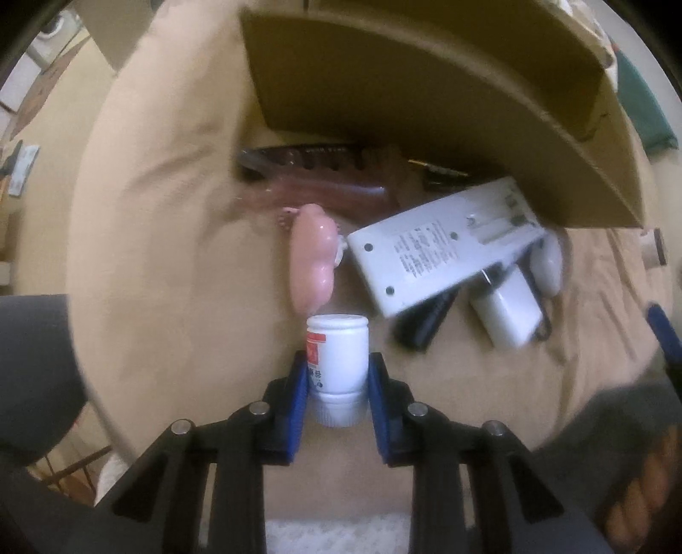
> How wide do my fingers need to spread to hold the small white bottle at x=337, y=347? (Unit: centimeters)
2.4
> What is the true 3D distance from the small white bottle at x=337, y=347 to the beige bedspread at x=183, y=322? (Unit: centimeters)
8.7
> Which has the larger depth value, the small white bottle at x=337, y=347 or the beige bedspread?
beige bedspread
